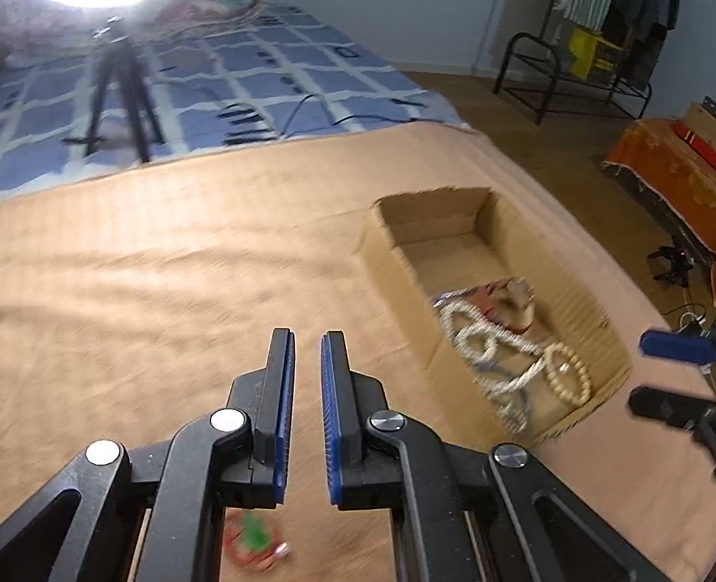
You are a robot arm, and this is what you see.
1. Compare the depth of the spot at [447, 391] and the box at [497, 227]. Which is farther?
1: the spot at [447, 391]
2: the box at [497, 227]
2: the box at [497, 227]
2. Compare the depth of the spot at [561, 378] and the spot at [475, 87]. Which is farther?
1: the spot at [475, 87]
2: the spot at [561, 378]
1: the spot at [475, 87]
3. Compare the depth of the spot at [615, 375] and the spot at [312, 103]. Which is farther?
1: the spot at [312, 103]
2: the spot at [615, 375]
1: the spot at [312, 103]
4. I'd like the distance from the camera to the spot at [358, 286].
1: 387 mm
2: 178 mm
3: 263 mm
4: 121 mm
1: 387 mm
